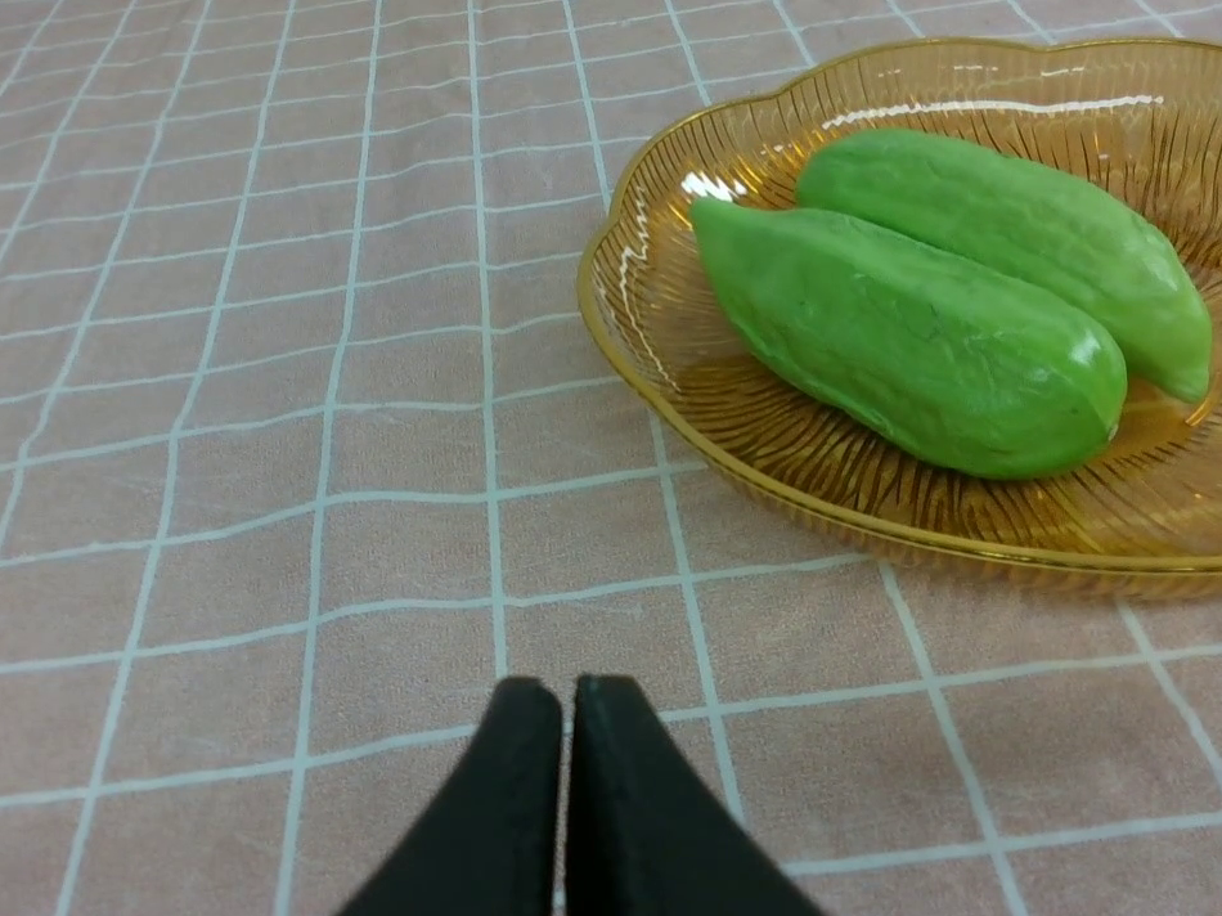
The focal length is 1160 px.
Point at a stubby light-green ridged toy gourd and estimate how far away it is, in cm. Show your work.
Pixel: (987, 205)
Opposite edges: (838, 139), (1212, 330)
Apparent size = √((1212 − 838)² + (330 − 139)²) = 420 px
Physical size ≈ 11.3 cm
Distance = focal length × physical size ÷ apparent size = 1160 × 11.3 ÷ 420 = 31.2 cm
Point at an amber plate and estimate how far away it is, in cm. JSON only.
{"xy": [1209, 511], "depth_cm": 27.9}
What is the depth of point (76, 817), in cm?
25.8
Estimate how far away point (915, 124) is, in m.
0.38
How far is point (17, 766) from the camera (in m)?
0.27
